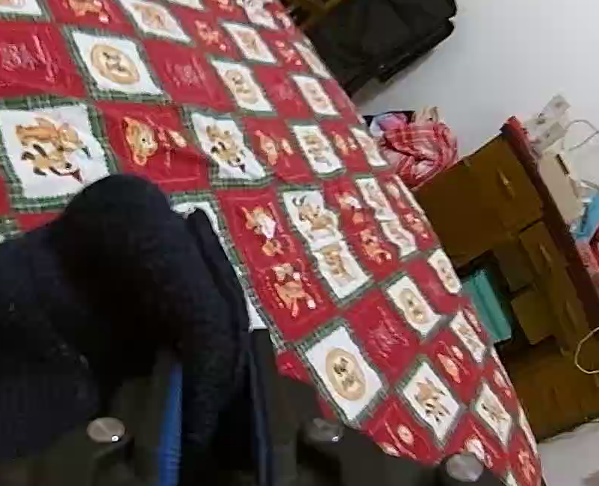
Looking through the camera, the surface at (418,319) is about 22.1in away.
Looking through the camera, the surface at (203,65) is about 18.8in away.
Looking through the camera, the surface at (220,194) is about 15.7in away.
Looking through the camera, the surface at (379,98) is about 85.4in away.
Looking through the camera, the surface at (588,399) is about 58.4in away.
